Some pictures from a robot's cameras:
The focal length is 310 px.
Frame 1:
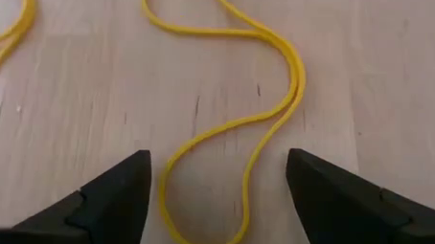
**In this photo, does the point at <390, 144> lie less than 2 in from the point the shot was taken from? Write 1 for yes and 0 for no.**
0

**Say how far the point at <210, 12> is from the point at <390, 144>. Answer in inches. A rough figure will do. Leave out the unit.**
3

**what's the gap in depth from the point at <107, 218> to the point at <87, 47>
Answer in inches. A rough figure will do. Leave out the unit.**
2

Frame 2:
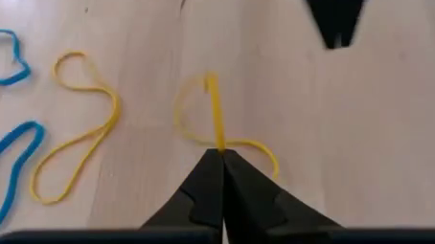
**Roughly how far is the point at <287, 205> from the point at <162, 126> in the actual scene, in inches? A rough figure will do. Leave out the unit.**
6

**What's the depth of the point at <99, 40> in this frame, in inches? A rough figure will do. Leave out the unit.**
10

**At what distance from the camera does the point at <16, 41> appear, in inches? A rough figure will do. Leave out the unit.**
10

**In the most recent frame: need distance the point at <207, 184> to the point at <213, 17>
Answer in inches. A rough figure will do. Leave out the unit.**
8

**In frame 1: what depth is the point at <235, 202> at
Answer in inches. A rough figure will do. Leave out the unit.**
4

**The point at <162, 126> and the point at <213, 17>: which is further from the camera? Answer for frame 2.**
point at <213, 17>

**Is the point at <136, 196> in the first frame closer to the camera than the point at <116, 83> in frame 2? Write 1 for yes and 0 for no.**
1

